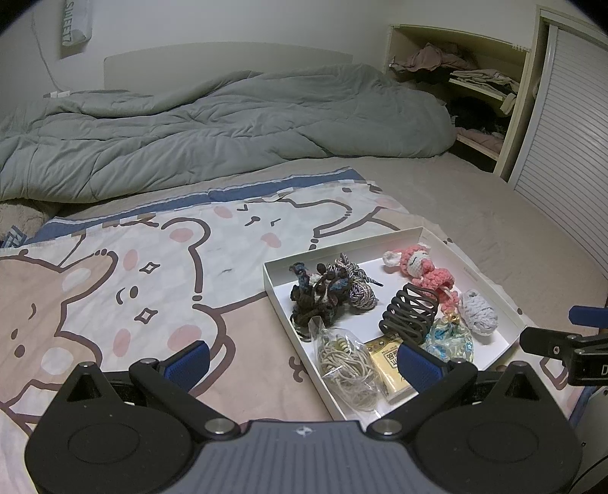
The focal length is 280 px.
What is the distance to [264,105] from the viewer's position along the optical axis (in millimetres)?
833

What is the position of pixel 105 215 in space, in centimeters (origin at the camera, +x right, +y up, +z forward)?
(-47.6, 14.9, 54.7)

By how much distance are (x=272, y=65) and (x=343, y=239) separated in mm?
1023

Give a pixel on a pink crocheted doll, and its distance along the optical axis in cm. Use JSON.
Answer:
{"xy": [418, 266], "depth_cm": 42.1}

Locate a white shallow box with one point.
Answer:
(273, 289)

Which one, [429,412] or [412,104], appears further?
[412,104]

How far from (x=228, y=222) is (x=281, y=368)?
319 mm

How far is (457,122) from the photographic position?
1.09 meters

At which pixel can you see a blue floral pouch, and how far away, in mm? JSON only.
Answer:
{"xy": [450, 338], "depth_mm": 340}

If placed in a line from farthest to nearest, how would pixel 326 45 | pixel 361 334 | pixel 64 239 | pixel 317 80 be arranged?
pixel 326 45 → pixel 317 80 → pixel 64 239 → pixel 361 334

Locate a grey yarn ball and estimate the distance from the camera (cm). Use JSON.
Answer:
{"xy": [479, 312], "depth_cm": 35.4}

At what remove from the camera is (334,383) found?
0.27m

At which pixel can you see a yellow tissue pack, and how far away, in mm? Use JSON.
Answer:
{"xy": [388, 365], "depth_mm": 305}

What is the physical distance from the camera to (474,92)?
959 millimetres

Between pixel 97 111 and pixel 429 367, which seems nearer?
pixel 429 367

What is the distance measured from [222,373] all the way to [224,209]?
0.36 m

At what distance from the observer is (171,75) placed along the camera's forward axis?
0.84 meters

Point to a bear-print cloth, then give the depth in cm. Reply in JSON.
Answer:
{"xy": [132, 266], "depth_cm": 41.8}

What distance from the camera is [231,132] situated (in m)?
0.72

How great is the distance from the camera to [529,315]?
1.399 ft

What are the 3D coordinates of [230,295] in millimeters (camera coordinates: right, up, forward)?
(-106, -27, 402)

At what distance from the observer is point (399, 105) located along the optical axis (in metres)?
0.98

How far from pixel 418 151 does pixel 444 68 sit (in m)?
0.58
